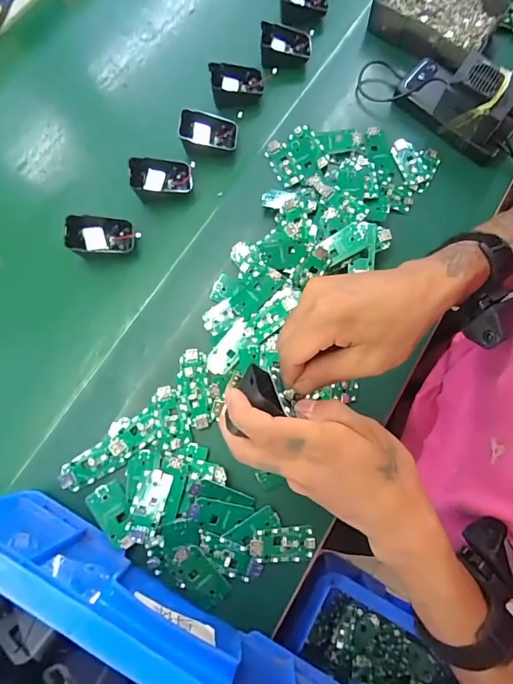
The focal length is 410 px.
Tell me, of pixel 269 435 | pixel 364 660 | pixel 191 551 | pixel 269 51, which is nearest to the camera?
pixel 269 435

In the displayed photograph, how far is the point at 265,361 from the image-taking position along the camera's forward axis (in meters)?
0.444

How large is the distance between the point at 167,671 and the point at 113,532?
16.0 centimetres

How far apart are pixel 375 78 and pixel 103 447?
57.8 cm

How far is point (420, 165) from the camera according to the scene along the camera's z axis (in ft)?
1.628

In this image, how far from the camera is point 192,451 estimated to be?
0.440 meters

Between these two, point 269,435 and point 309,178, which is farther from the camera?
point 309,178

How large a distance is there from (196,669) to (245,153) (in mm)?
510

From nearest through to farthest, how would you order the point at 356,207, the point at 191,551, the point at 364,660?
1. the point at 191,551
2. the point at 356,207
3. the point at 364,660

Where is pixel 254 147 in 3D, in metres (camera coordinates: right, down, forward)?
(0.000, -0.253, 0.526)

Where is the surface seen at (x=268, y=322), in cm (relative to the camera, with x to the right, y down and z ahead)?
(1.5, -2.2, 45.2)

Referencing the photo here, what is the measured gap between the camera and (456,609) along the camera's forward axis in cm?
27.6

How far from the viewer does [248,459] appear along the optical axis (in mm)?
280

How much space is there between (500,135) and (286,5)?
13.22 inches

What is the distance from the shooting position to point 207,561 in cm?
41.6

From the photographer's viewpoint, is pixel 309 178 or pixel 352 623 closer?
pixel 309 178

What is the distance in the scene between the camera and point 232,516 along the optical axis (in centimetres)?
42.3

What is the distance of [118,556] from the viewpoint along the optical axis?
0.421 meters

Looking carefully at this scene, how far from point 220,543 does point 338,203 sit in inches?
15.16

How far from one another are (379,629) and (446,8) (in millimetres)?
935

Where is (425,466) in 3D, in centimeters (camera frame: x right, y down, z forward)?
(19.1, 13.9, 44.8)

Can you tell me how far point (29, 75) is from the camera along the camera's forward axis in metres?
0.757

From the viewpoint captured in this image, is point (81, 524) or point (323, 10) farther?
point (323, 10)
